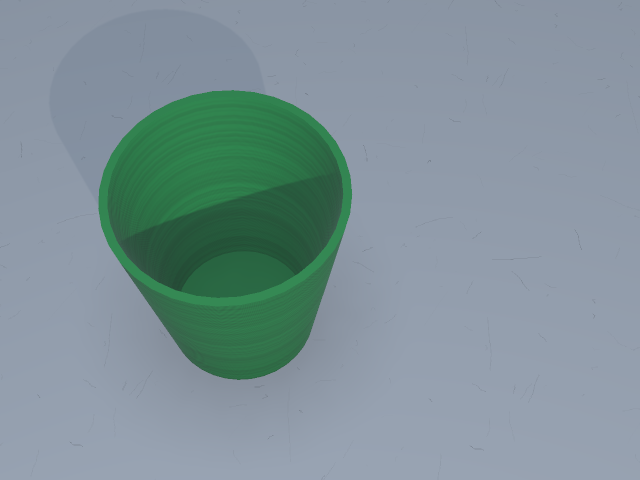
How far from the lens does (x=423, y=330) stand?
42.9 cm

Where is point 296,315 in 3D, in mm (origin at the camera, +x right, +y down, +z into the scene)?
(-8, 26, 365)

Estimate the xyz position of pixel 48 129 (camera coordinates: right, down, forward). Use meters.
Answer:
(-0.124, -0.050, 0.477)

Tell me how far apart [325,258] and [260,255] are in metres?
0.107

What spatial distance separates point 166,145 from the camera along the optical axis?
1.236ft

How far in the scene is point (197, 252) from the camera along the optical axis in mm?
431

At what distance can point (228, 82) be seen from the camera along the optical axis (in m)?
0.490

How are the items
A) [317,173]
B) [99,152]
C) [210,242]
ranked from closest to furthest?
1. [317,173]
2. [210,242]
3. [99,152]

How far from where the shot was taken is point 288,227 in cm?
41.7

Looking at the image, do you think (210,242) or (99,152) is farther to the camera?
(99,152)

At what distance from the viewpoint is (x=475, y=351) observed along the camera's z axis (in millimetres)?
424

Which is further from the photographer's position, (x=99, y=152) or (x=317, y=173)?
(x=99, y=152)

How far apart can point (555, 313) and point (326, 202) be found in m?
0.119

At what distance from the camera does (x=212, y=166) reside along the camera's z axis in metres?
0.397

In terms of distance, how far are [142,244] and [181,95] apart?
0.401 feet

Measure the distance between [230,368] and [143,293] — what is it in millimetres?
62

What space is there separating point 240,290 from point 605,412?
0.154m

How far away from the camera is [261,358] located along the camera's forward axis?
1.290 feet

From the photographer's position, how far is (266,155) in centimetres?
39.0

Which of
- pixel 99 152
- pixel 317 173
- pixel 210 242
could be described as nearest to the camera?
pixel 317 173

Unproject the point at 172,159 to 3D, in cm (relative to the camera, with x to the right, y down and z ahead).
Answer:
(-5.4, -3.0, 38.4)

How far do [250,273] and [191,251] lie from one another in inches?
1.06
